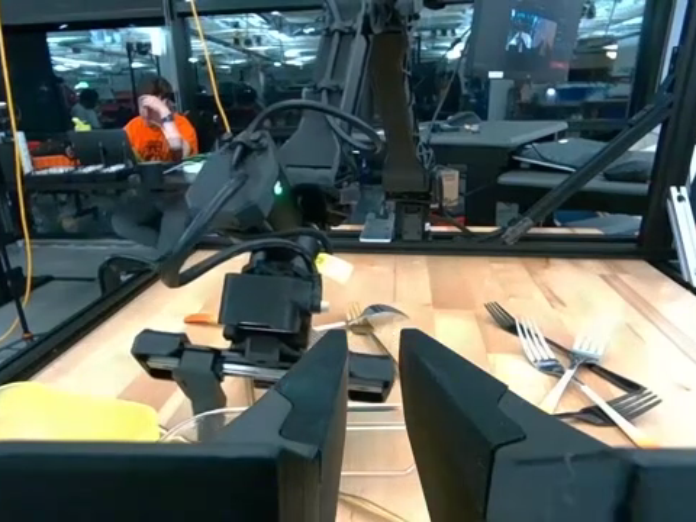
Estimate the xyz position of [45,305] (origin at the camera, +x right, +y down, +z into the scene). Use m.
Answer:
(-1.893, 0.277, 2.835)

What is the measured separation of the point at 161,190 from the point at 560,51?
1.852m

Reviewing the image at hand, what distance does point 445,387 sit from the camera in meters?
0.075

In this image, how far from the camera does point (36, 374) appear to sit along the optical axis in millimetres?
430

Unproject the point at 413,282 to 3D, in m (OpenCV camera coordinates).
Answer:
(0.089, 0.029, 0.644)

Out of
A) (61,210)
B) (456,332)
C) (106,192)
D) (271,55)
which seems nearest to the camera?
(456,332)

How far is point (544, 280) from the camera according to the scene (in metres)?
0.645

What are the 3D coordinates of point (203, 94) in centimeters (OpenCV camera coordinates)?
(-108.5, -124.6, 348.2)

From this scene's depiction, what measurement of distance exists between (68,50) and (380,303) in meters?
4.078

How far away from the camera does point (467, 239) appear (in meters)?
0.765

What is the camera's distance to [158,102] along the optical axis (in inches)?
93.60

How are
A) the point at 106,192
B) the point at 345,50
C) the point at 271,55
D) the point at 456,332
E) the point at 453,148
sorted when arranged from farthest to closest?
the point at 271,55
the point at 106,192
the point at 453,148
the point at 456,332
the point at 345,50

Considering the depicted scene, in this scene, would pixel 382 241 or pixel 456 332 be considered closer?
pixel 456 332

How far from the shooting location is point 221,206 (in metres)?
0.300

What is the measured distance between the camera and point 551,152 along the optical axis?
1.127 m

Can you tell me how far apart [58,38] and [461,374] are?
447.9cm

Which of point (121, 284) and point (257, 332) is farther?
point (121, 284)

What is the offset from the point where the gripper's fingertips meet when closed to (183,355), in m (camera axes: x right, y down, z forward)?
(-0.117, 0.044, 0.204)

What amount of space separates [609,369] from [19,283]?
348.9 cm

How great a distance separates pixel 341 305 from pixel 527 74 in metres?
0.886

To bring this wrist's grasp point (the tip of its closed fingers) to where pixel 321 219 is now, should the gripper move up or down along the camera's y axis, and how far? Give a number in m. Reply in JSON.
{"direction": "up", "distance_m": 0.054}

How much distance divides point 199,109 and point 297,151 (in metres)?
3.341

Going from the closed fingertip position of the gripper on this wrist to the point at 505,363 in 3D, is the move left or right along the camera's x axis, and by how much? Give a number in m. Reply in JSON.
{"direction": "right", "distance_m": 0.143}

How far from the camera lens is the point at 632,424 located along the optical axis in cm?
36.6

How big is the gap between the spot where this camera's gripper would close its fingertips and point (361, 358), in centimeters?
21.7

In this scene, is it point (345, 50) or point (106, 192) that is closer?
point (345, 50)

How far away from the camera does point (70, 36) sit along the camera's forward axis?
11.571 feet
